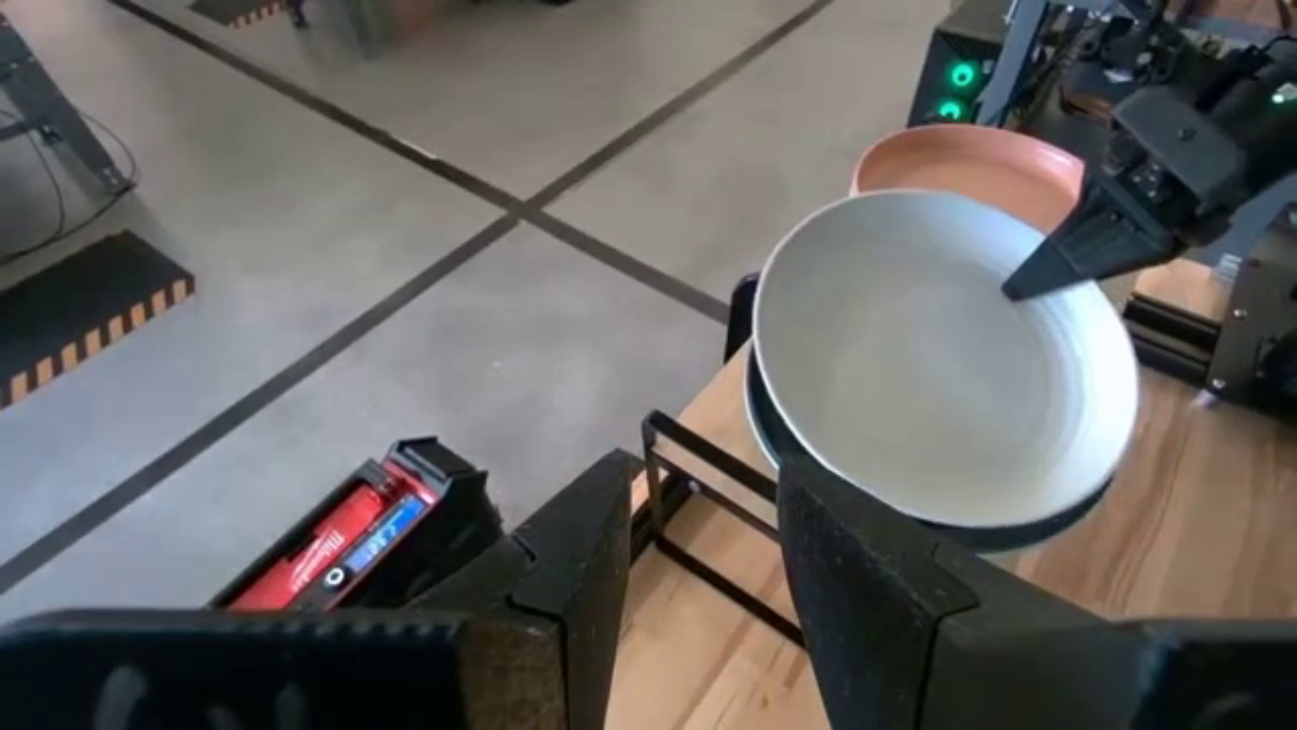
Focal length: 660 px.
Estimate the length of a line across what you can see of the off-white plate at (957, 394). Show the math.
True size ≈ 20.1 cm
Edge pixels: (771, 258), (1120, 457)
Size in the image = √((1120 − 771)² + (457 − 258)²) = 402 px
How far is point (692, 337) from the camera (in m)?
1.867
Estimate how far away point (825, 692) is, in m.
0.085
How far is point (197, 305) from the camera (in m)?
2.014
